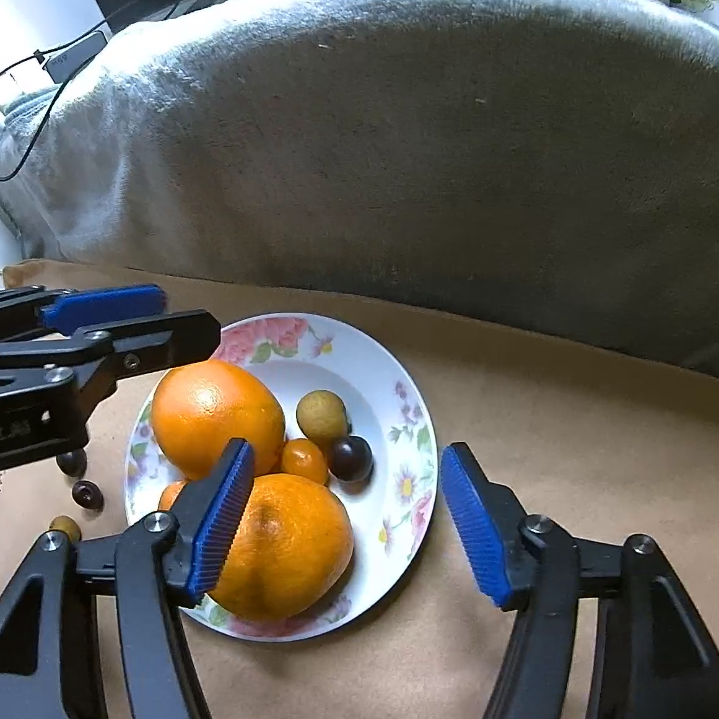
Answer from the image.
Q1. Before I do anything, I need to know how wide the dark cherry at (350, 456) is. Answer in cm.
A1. Maybe 2.2 cm.

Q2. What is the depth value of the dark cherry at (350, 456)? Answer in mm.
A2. 180 mm.

